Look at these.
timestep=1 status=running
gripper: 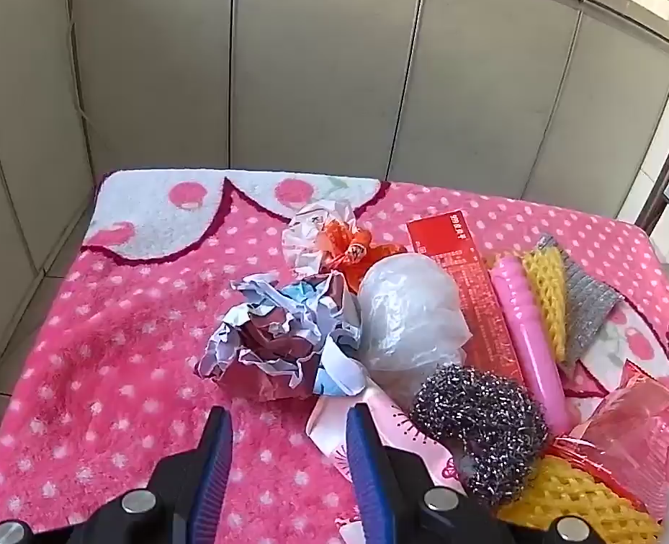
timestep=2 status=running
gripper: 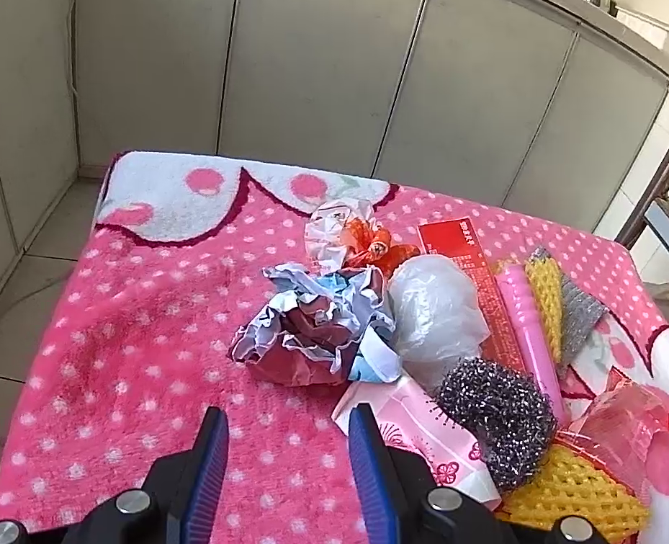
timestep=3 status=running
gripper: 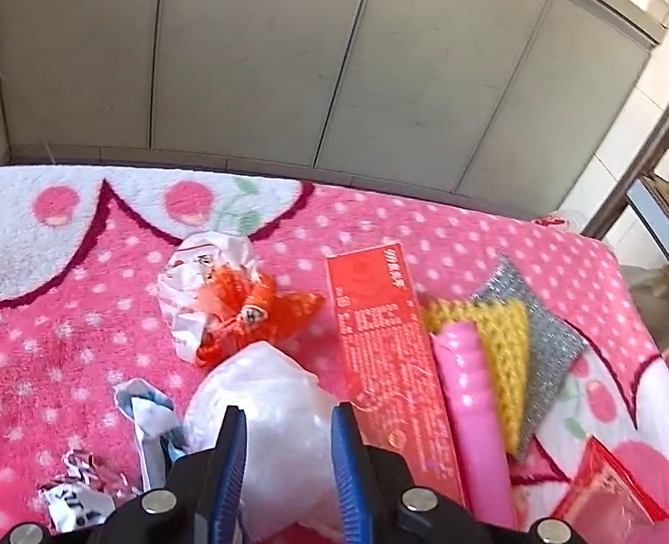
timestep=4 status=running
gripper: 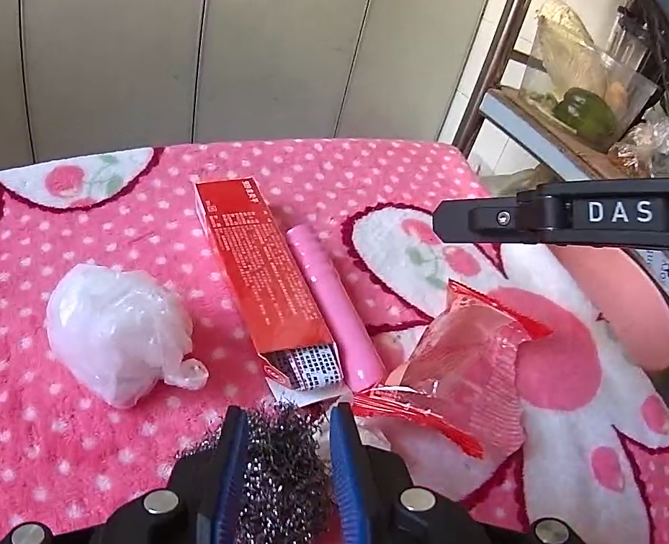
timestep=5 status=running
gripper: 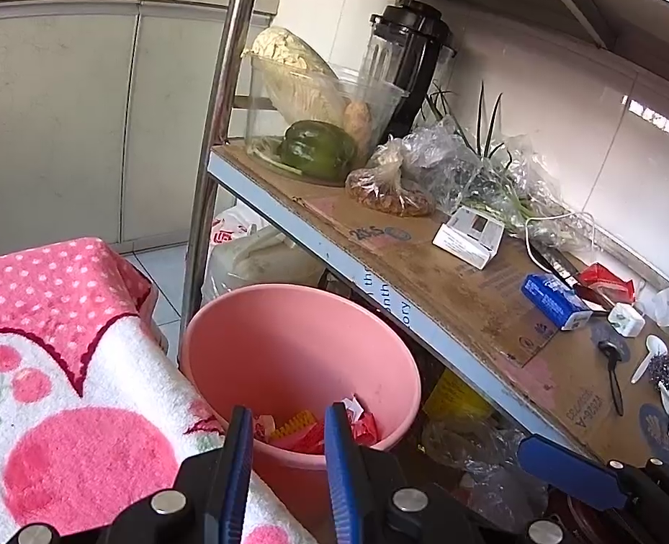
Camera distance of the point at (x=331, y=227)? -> 507 millimeters
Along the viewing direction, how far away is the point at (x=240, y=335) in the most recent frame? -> 468 millimeters
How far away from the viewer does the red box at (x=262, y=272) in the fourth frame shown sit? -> 229 millimeters
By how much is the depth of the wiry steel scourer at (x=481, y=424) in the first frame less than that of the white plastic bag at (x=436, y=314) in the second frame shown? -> 48 millimeters
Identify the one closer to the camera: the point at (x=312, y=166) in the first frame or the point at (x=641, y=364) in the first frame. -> the point at (x=641, y=364) in the first frame
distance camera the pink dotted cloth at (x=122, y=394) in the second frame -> 190 millimeters
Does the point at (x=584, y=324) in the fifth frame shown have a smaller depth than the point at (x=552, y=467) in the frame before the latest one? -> no
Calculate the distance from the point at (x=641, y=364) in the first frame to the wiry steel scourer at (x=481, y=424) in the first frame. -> 208 millimeters
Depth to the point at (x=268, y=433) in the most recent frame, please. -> 534 millimeters
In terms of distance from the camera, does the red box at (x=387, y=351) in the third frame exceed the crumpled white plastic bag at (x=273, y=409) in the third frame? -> yes
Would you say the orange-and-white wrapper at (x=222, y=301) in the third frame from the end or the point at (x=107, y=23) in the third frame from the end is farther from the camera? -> the point at (x=107, y=23) in the third frame from the end
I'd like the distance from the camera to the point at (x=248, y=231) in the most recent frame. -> 1002 millimeters
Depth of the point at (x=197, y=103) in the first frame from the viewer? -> 958 millimeters
